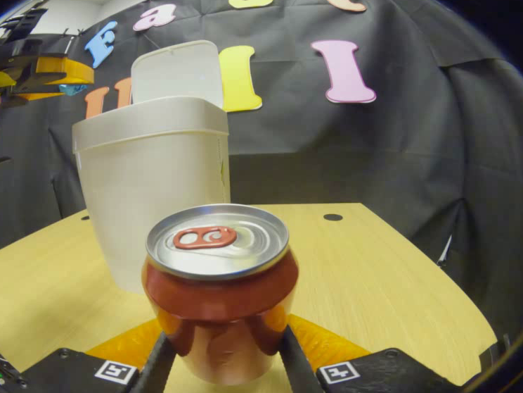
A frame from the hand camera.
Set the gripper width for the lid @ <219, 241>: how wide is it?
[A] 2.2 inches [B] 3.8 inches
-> [A] 2.2 inches
